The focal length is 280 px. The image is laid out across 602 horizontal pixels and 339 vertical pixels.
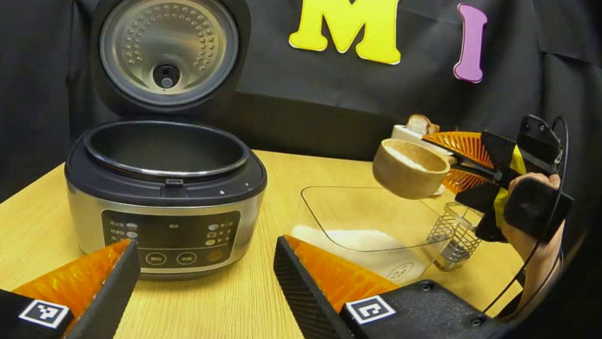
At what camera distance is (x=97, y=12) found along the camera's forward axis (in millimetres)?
204

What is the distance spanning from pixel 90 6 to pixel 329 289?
3.138 feet

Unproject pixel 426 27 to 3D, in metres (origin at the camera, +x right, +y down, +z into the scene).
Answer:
(0.421, -0.434, 0.664)

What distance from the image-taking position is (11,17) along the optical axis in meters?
0.306

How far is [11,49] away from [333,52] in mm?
925

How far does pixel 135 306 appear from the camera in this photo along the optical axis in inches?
7.99

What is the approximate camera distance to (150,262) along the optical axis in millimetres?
210

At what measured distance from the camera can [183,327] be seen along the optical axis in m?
0.203

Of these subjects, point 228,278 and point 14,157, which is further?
point 14,157

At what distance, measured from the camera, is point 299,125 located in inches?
30.20

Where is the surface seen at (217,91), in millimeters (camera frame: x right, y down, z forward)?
(-110, -119, 346)

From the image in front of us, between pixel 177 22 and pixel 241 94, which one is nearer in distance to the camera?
pixel 177 22

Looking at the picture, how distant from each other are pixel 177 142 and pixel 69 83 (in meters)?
0.632

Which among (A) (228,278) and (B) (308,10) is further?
(B) (308,10)

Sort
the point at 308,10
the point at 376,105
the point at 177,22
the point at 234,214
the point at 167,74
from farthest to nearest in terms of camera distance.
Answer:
the point at 376,105
the point at 308,10
the point at 167,74
the point at 177,22
the point at 234,214

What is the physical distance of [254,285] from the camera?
11.35 inches

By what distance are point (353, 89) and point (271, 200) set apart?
0.434 meters

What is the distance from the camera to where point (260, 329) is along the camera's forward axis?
0.749ft

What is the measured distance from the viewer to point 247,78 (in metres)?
0.699

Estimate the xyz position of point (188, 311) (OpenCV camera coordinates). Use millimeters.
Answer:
(-94, 165, 224)

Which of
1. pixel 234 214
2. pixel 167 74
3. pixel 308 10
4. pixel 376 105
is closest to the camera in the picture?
pixel 234 214

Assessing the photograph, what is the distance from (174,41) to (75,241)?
32.0 centimetres

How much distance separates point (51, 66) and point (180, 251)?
0.799m
